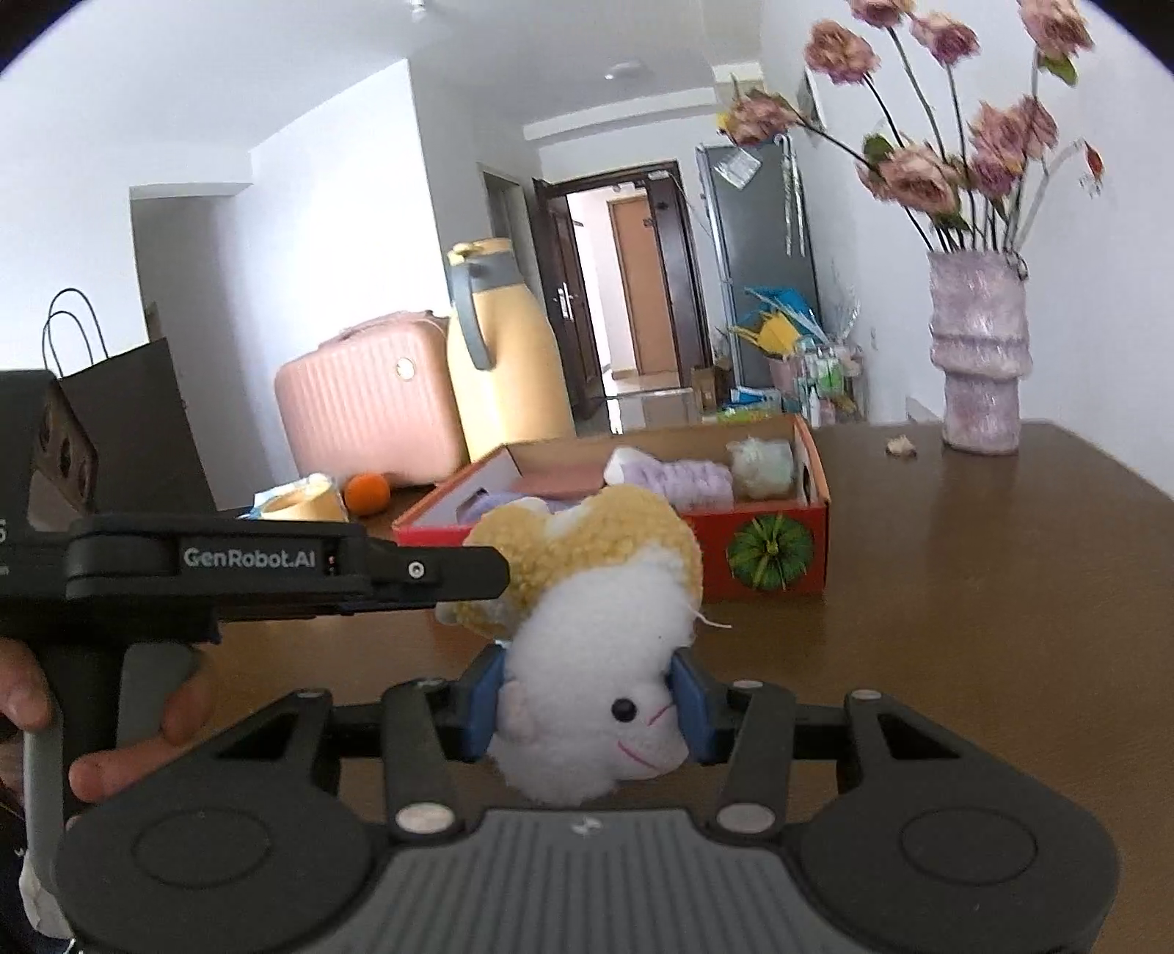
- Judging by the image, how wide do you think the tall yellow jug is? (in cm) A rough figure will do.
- ~13 cm
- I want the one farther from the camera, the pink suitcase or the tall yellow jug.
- the pink suitcase
